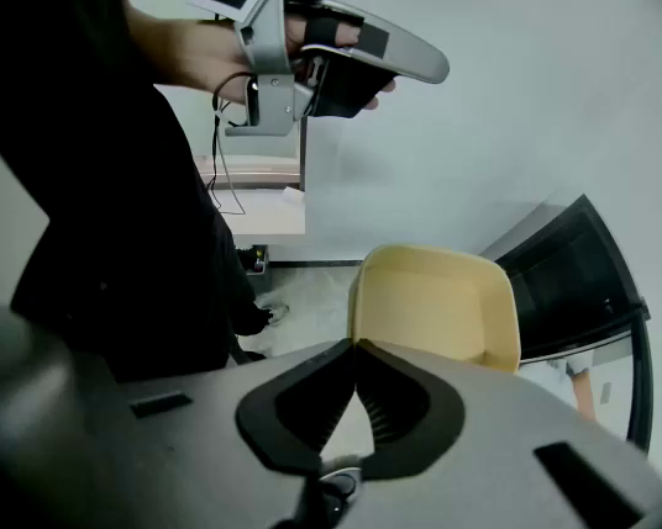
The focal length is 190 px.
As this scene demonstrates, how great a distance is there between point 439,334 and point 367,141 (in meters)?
0.553

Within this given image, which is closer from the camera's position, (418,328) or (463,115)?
(418,328)

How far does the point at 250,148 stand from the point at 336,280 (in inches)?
34.05

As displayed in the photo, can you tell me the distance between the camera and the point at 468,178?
586mm

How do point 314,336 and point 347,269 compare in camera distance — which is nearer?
point 314,336

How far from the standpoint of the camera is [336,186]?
64.0 centimetres

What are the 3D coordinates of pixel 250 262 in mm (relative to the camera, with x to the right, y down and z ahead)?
(-429, -10, 965)

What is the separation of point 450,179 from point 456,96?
12.86 inches

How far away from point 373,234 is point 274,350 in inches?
32.75

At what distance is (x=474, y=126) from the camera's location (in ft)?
1.304

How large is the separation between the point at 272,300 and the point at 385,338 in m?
1.057

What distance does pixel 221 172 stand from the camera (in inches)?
34.55

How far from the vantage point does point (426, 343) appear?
139mm

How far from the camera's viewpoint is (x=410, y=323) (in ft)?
0.466

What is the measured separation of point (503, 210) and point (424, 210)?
0.506 m

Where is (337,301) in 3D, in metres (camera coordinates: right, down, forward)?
(0.040, 0.228, 1.138)

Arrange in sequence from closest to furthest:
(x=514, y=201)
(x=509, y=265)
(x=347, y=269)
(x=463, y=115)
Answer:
(x=463, y=115) < (x=509, y=265) < (x=514, y=201) < (x=347, y=269)

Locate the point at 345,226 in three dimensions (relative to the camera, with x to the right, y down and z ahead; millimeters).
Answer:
(64, -177, 847)

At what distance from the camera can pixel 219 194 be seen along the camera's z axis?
2.916ft

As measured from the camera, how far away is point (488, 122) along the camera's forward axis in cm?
37.5

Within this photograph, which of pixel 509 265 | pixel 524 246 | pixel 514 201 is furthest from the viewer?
pixel 514 201

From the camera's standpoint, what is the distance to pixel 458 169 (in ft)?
1.820
